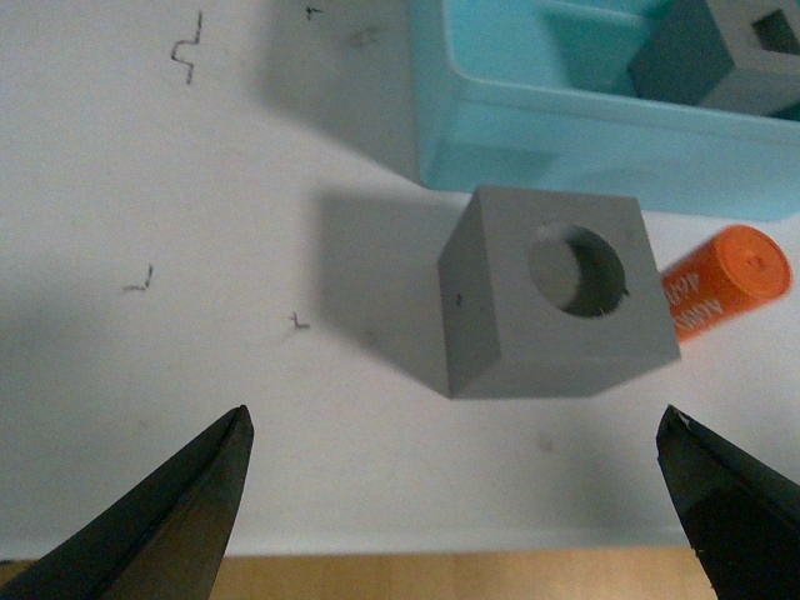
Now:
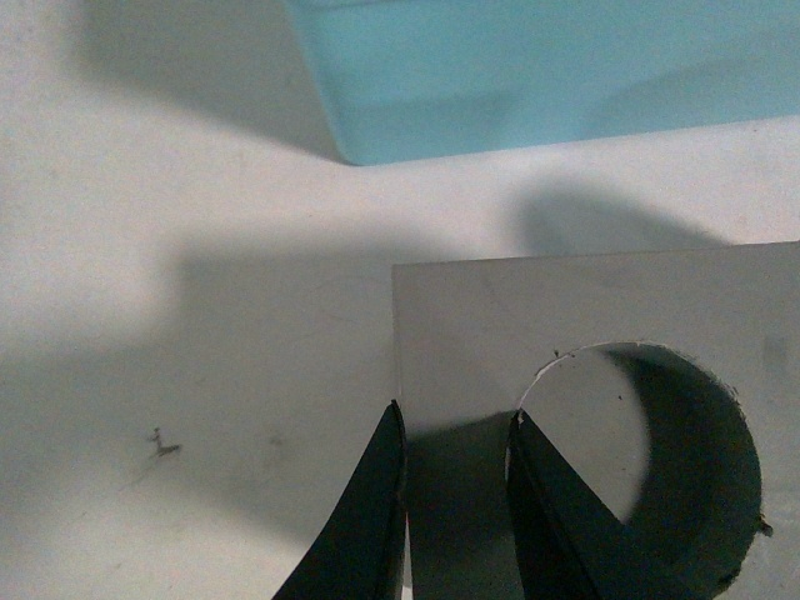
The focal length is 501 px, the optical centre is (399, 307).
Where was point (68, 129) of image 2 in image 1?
[251, 130]
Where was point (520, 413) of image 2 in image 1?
on the gripper
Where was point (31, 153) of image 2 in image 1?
[227, 139]
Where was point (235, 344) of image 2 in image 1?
[349, 273]
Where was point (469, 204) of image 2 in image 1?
hidden
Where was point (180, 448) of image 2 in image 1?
[310, 325]
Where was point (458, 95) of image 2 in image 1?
[506, 155]
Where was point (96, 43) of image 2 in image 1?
[272, 84]
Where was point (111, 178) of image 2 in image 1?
[277, 164]
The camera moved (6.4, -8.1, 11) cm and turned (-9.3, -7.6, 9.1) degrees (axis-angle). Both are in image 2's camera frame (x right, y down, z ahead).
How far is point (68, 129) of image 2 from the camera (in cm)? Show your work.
Same point in image 1: (251, 130)
Lens distortion: small
With the camera's turn undone = (251, 130) rotated by (9.3, 7.6, -9.1) degrees = (280, 63)
Disparity in x = 280 - 68 = 212 px
Pixels from centre = 280 - 399 = -119 px
Depth = (focal length * move right - pixels from centre * move ahead) / disparity = (501 * 6.4 - (-119) * 11) / 212 = (3206.4 - (-1309)) / 212 = 4515.4 / 212 = 21.3 cm
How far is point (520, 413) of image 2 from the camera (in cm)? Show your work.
Same point in image 1: it moves with the camera, so can't triangulate
Estimated depth ≈ 9.4 cm
